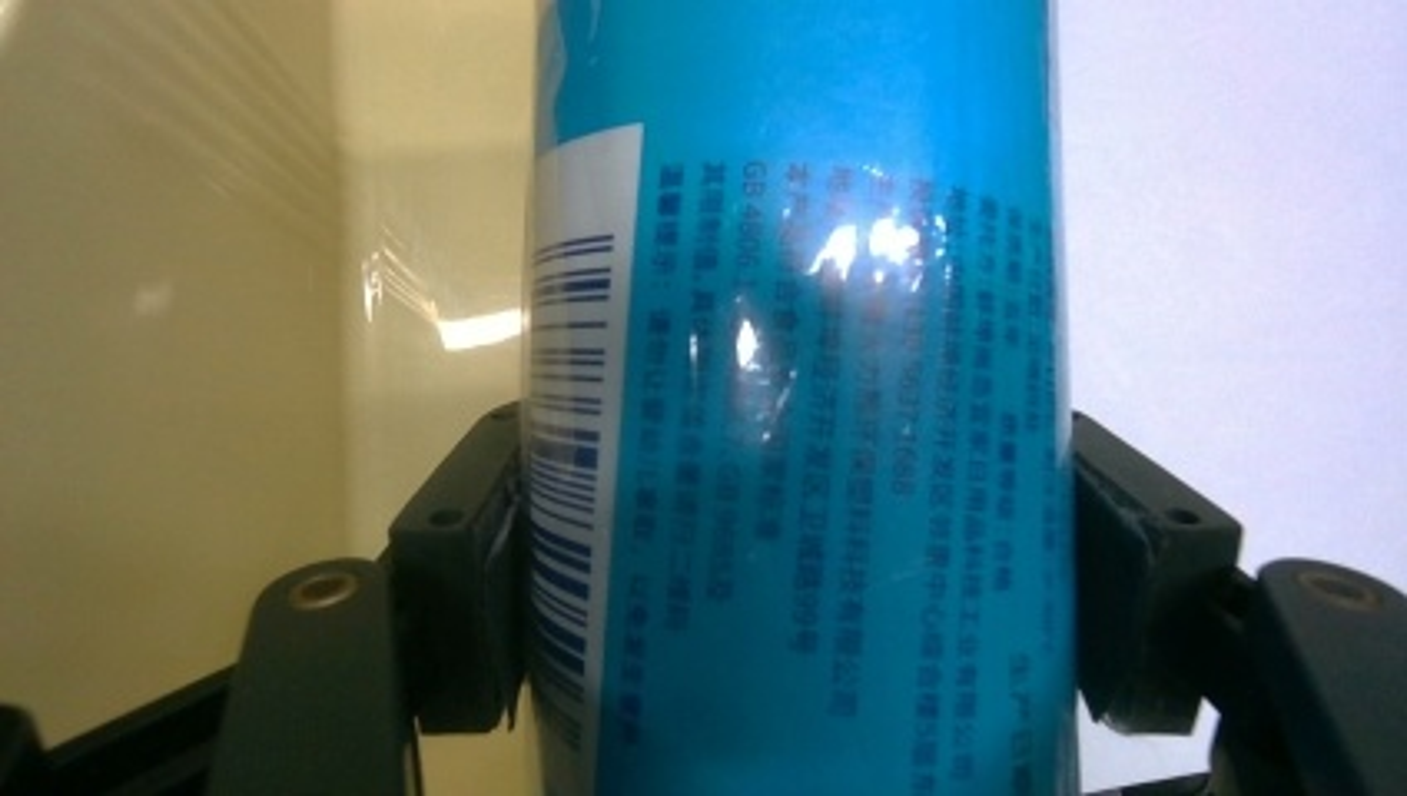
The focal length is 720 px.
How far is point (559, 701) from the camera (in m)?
0.07
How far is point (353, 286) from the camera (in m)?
0.26
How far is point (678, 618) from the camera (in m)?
0.06
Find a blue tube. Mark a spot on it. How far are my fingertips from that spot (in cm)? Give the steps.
Where the fingertips would meet: pixel (765, 446), depth ≈ 11.4 cm
Blue tube: pixel (798, 429), depth ≈ 6.0 cm
Forward = object depth - fingertip depth = 6.0 - 11.4 = -5.4 cm
Right of the fingertips ≈ -0.2 cm
Down from the fingertips ≈ -0.5 cm
Straight-line distance = sqrt(forward^2 + right^2 + down^2) = sqrt((-5.4)^2 + (-0.2)^2 + (-0.5)^2) = 5.4 cm
